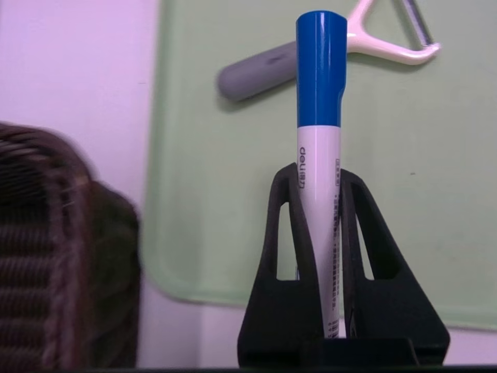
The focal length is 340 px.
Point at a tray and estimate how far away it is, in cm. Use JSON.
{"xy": [458, 123], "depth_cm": 20.7}
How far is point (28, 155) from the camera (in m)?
0.16
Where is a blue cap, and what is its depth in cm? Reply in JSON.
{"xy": [321, 24], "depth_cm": 11.7}
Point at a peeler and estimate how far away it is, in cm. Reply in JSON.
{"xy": [267, 69], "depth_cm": 21.3}
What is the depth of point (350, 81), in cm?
22.3
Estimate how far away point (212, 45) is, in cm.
24.7
